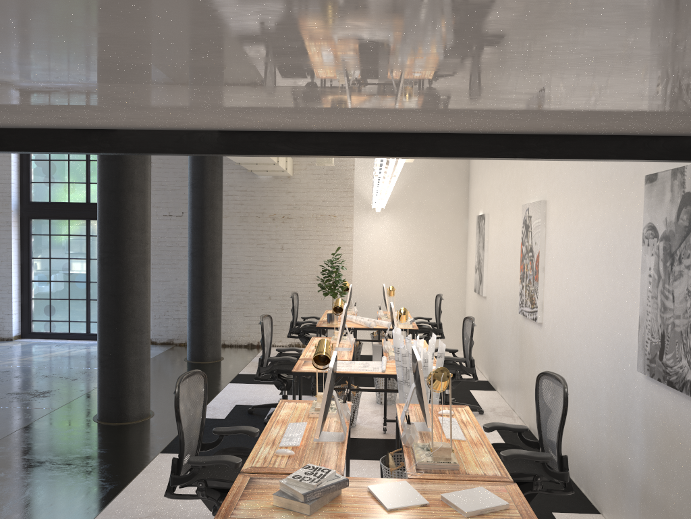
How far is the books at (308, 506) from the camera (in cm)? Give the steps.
Edge pixels: (273, 495), (341, 493)
Physical size ≈ 31.1 cm
Apparent size = √((341 - 273)² + (495 - 493)²) = 68 px
Focal length ≈ 600 px
Distance = focal length × physical size / apparent size = 600 × 31.1 / 68 = 274.4 cm
